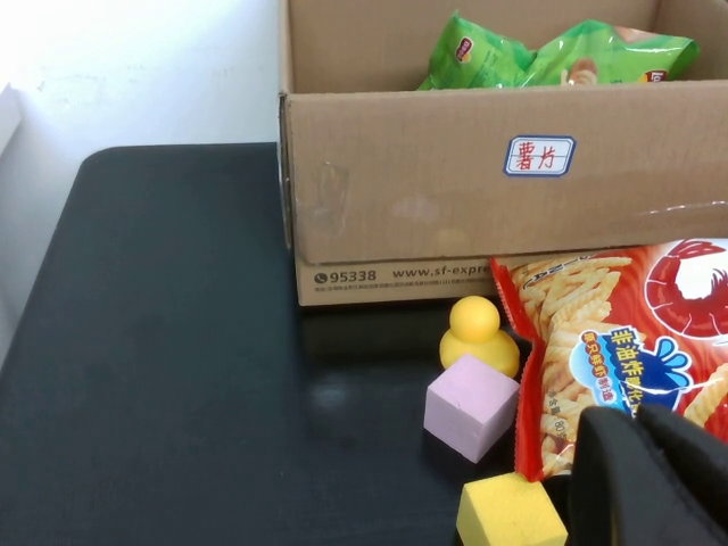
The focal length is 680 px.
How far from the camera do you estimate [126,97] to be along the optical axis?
61.1 centimetres

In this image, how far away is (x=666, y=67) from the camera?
1.620 ft

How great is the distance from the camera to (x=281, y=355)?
431 mm

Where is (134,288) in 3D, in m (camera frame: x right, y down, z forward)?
(-0.157, 0.004, 0.480)

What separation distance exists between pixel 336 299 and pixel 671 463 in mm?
364

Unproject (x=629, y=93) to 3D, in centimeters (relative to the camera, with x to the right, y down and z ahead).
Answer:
(14.3, -10.1, 36.9)

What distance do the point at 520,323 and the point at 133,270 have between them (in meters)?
0.28

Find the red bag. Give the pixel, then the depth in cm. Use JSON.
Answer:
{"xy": [638, 331], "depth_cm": 33.8}

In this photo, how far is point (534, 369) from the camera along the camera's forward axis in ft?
1.19

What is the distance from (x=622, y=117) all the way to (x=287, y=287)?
0.24 metres

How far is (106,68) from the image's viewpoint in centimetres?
59.3

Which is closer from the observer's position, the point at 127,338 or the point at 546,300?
the point at 546,300

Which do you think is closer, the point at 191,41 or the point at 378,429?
the point at 378,429

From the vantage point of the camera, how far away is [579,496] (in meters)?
0.11

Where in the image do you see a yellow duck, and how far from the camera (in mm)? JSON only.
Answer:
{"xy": [478, 333], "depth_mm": 404}

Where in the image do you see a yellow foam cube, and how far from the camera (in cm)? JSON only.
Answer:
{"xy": [507, 512], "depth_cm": 31.3}

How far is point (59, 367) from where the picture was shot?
1.387 ft

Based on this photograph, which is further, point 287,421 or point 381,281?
point 381,281

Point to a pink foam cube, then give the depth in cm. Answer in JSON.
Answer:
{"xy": [471, 405], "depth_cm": 36.1}

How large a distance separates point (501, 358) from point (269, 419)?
13.9cm

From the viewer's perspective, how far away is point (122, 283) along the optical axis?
1.587 feet
